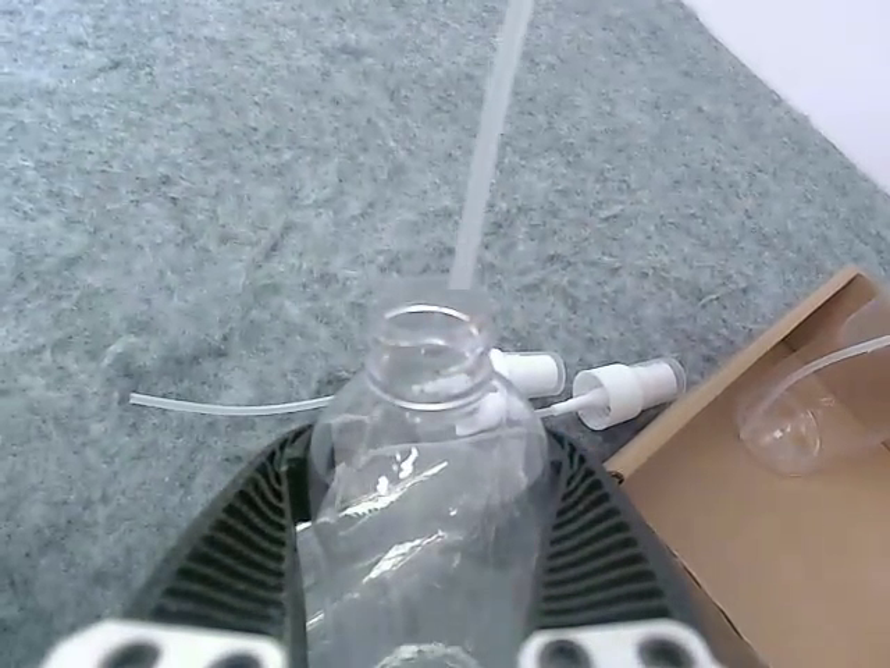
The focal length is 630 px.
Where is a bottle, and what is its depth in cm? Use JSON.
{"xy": [431, 462], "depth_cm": 11.6}
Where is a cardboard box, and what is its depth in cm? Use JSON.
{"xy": [783, 555], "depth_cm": 26.6}
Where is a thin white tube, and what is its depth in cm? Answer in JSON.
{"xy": [141, 400], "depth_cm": 22.0}
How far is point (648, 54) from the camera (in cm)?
42.1
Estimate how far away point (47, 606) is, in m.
0.18
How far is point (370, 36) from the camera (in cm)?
34.0
